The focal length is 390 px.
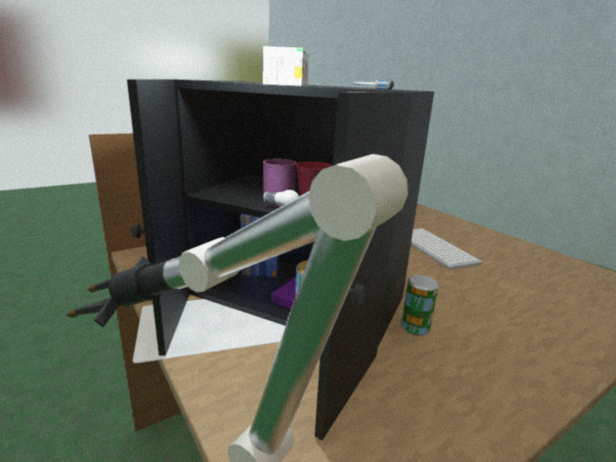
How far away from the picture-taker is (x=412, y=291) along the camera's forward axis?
83.6 cm

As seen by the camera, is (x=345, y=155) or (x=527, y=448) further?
(x=527, y=448)

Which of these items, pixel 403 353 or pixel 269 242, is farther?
pixel 403 353

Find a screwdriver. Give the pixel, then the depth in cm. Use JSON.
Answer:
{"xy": [379, 84], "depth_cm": 77.1}

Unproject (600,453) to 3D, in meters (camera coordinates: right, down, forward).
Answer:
(1.101, 0.837, 1.460)

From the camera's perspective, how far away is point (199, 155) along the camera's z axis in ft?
2.943

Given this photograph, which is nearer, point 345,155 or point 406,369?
point 345,155

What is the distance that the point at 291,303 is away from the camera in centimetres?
90.4

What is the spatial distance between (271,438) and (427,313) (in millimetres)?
508

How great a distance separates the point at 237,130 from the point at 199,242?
30.9cm

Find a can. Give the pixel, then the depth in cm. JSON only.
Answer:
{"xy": [419, 305], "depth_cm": 83.5}

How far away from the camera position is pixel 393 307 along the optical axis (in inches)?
35.31

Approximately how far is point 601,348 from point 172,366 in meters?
0.911

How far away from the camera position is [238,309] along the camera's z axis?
92.2 centimetres

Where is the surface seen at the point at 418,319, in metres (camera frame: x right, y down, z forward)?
(0.241, 0.193, 0.846)

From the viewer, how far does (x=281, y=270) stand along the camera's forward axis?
3.583 feet

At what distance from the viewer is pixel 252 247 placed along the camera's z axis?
402 mm

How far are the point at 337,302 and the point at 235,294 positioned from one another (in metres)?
0.662

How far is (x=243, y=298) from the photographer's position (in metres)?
0.946

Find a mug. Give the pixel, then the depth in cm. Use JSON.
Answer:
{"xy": [279, 175], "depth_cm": 84.7}

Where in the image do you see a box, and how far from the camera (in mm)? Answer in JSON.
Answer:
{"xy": [285, 66], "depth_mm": 746}
